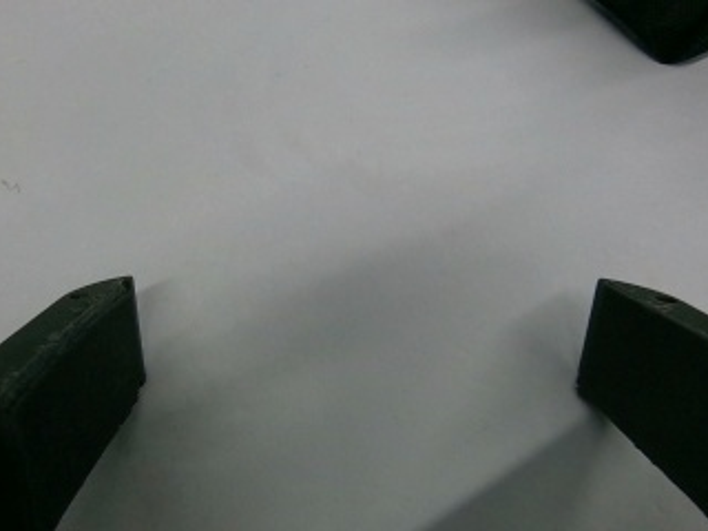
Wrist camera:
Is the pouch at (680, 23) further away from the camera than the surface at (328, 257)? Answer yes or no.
yes
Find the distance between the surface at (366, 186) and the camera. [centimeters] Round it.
13
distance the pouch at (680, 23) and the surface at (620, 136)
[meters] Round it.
0.04
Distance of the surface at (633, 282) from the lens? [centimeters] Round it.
12
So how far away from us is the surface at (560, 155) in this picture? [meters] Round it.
0.13
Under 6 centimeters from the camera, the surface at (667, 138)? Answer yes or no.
no
